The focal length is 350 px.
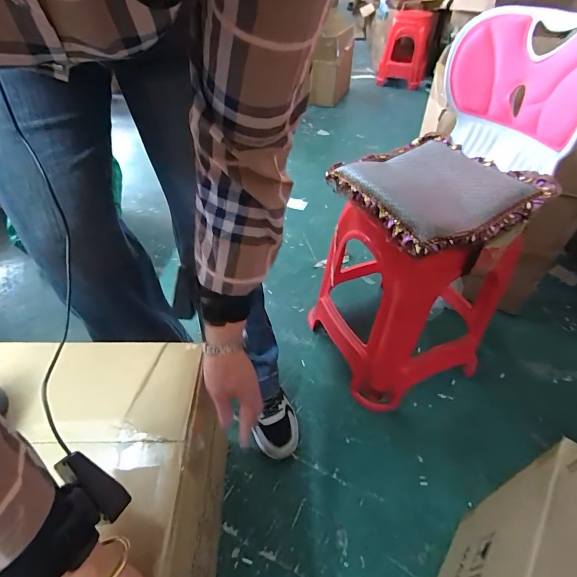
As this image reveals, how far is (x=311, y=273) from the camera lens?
1.221 metres

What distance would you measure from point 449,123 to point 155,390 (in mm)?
872

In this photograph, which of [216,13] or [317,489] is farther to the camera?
[317,489]

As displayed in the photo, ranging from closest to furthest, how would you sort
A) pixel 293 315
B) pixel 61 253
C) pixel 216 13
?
pixel 216 13 < pixel 61 253 < pixel 293 315

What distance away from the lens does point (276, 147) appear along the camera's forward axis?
0.306 meters

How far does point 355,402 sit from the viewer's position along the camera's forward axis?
0.864 metres

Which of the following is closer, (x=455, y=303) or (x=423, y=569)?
(x=423, y=569)

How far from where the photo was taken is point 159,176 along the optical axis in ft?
1.887

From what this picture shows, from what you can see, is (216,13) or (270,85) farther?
(270,85)

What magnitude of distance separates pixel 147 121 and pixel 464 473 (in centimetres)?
90.8

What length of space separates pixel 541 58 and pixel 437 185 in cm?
25.0

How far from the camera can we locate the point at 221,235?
367mm

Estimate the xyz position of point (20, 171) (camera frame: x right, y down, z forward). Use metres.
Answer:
(-0.344, -0.150, 0.443)

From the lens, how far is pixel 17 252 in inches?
46.43

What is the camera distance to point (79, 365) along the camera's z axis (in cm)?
46.7

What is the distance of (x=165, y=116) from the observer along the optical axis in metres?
0.514

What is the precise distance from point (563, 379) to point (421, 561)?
24.71 inches

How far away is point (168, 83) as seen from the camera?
1.578ft

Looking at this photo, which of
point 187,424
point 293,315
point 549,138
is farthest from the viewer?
point 293,315

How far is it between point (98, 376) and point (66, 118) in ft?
1.134

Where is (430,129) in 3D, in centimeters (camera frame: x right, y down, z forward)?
(38.0, -42.5, 92.2)

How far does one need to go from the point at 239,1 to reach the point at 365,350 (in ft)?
2.299

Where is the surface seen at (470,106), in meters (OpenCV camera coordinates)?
(0.370, -0.370, 0.705)
